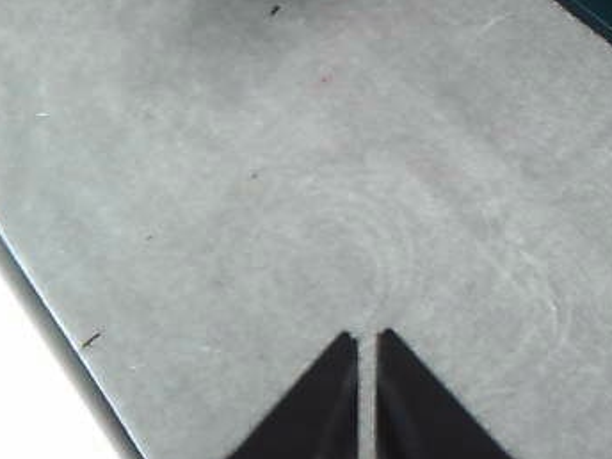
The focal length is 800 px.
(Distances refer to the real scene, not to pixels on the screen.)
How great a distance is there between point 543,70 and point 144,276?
179 millimetres

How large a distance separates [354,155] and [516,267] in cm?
7.7

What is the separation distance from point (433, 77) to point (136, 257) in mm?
141

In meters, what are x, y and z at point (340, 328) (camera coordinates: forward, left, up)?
(0.302, -0.013, -0.037)

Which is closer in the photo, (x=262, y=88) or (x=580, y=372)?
(x=580, y=372)

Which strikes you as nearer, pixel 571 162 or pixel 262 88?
pixel 571 162

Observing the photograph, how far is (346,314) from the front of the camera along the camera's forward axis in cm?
30.2

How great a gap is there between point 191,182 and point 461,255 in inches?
4.58

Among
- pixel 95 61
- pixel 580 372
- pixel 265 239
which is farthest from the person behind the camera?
pixel 95 61

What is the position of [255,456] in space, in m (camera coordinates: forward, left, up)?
(0.088, 0.005, -0.024)

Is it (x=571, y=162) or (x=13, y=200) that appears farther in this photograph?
(x=13, y=200)

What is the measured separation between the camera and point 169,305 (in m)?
0.324

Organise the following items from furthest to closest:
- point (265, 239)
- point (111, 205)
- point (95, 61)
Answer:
point (95, 61), point (111, 205), point (265, 239)

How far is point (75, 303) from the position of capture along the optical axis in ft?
1.105

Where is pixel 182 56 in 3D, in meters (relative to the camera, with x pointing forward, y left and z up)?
(0.354, 0.055, 0.077)

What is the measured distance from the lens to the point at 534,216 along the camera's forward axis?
11.51 inches

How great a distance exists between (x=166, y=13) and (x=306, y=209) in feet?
0.392

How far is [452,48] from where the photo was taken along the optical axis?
12.56 inches

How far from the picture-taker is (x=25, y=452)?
0.326 metres

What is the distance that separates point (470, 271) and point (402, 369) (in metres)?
0.192

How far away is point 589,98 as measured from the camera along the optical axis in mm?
298

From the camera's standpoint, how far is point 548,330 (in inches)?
11.06

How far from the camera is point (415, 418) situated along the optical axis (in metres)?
0.094
